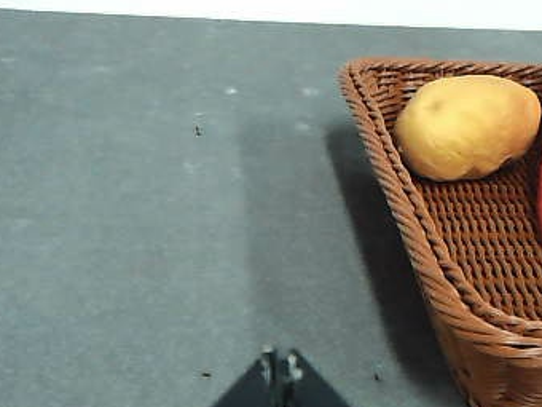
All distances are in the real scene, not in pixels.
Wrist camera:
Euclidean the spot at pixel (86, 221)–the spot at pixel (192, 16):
402 millimeters
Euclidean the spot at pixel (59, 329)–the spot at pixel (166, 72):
329 millimeters
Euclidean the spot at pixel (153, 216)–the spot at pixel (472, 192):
191 millimeters
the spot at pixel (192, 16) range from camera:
748 millimeters
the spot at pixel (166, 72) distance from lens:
606 millimeters
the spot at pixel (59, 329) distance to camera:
322 millimeters
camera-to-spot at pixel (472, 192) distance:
438 millimeters
